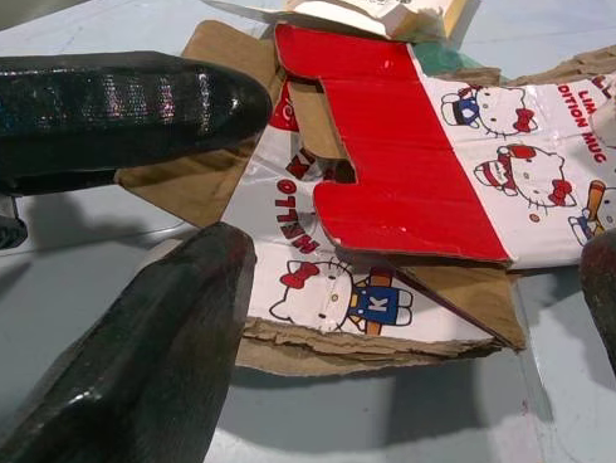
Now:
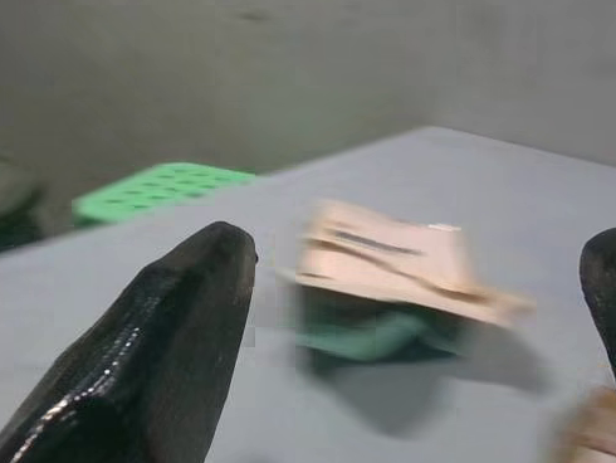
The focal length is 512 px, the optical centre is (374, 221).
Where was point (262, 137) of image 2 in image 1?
out of view
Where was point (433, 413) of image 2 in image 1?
hidden
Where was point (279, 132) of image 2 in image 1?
out of view
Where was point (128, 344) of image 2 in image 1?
on the gripper
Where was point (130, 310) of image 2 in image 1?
on the gripper
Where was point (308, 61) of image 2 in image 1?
out of view
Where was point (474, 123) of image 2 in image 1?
out of view
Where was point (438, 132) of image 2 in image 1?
out of view
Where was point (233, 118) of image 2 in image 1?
out of view
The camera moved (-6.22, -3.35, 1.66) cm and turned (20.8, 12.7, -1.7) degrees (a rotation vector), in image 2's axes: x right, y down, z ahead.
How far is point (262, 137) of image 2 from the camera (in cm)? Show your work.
Match in image 1: out of view, so can't triangulate
Depth ≈ 90.7 cm
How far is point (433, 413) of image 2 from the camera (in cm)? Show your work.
Match in image 1: hidden, so can't triangulate
Depth ≈ 20.6 cm
